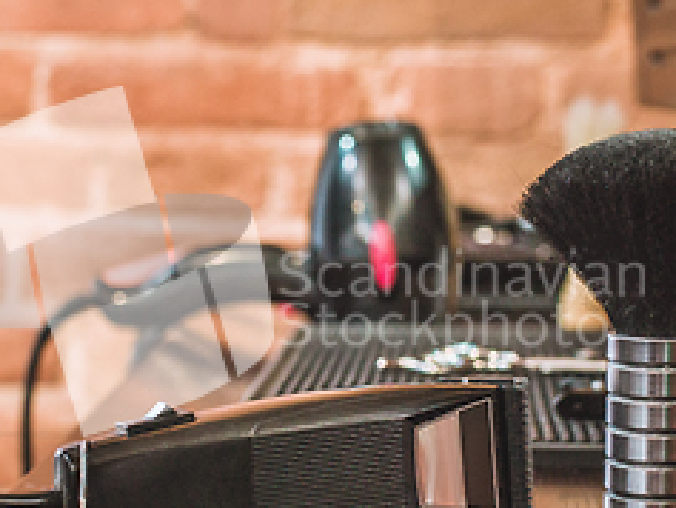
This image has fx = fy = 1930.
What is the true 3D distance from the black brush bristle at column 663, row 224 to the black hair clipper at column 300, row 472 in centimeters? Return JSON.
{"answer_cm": 14.4}
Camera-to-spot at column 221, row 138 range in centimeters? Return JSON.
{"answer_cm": 149.6}
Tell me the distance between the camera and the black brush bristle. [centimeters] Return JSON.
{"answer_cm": 62.1}
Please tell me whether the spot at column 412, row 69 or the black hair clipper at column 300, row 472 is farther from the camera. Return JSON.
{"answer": "spot at column 412, row 69"}
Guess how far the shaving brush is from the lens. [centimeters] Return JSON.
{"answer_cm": 62.9}
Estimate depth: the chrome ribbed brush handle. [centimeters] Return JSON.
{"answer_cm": 62.7}
